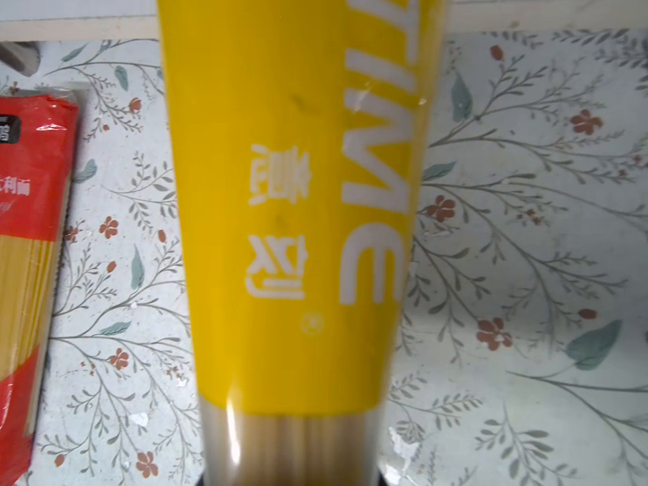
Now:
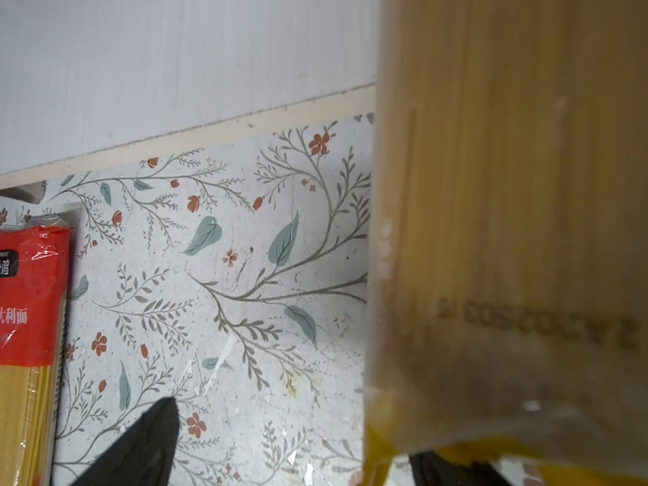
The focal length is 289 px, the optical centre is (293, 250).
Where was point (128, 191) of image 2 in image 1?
[149, 79]
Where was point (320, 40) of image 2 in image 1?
out of view
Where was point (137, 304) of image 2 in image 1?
[156, 192]
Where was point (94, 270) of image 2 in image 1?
[105, 155]
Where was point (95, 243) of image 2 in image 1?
[107, 127]
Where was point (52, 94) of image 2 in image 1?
out of view
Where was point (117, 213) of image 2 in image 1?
[135, 100]
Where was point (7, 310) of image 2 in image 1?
[6, 179]
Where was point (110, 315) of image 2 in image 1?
[122, 201]
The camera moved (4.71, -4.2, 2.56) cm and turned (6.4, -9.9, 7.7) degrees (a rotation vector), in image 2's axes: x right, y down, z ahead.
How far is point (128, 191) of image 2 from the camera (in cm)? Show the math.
Match in image 1: (149, 79)
Lens distortion: small, but non-square pixels can throw off triangulation
Depth by eye: about 23.3 cm
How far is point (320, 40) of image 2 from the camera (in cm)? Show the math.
Match in image 1: out of view, so can't triangulate
Depth by eye: about 10.7 cm
